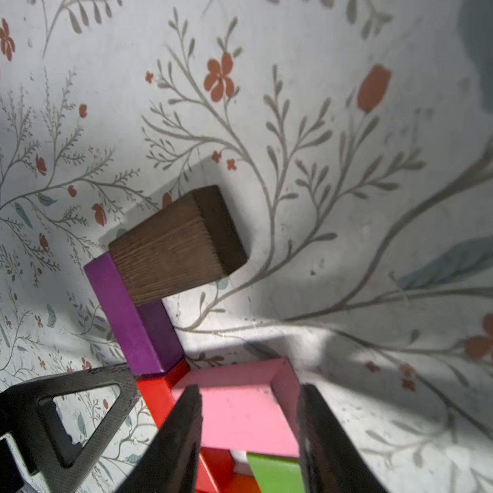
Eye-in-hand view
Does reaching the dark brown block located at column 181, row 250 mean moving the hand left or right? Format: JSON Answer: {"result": "left"}
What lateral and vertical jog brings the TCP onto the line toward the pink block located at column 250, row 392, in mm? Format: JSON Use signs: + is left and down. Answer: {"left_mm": 2, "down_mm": 0}
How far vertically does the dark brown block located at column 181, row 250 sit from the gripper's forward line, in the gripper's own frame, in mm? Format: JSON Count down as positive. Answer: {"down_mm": -43}
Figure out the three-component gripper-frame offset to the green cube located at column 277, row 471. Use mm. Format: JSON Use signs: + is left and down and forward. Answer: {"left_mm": -9, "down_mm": 31, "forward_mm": -6}
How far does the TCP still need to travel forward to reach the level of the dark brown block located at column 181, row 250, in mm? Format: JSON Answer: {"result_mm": 20}
